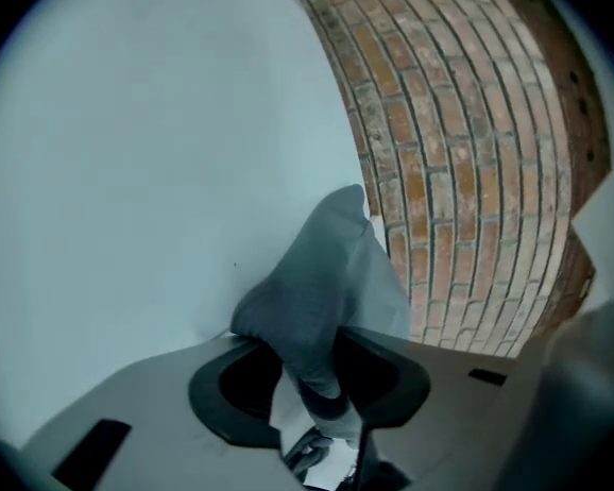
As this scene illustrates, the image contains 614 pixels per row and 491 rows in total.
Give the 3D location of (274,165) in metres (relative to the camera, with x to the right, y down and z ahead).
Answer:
(-0.027, -0.067, 0.125)

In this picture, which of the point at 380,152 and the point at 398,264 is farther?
the point at 398,264

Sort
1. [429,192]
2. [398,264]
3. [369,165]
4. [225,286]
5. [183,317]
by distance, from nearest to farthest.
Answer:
[183,317] < [225,286] < [429,192] < [369,165] < [398,264]

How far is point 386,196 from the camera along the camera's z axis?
1.230 ft

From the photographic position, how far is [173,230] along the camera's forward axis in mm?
68

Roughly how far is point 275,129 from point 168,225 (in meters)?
0.121

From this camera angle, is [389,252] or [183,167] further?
[389,252]

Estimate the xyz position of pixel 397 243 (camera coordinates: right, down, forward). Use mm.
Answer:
(248, -6, 404)

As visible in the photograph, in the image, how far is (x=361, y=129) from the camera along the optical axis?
336 millimetres

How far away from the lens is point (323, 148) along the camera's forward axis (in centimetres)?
19.2

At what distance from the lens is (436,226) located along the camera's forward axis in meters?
0.332

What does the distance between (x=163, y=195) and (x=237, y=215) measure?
0.045m

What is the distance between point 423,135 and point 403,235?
24.7 centimetres

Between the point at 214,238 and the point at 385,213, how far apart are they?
1.344ft

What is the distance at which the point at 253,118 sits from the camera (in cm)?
10.7

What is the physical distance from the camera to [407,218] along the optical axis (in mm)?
366

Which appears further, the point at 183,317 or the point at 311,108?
the point at 311,108

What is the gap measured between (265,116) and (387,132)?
0.332 metres

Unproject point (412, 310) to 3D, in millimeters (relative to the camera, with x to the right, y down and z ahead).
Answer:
(349, 213, 448)

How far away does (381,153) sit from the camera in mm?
337

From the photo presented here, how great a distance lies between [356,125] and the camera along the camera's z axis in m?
0.339

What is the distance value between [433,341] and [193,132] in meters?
0.765

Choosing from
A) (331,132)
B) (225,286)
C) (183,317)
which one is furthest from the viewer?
(331,132)
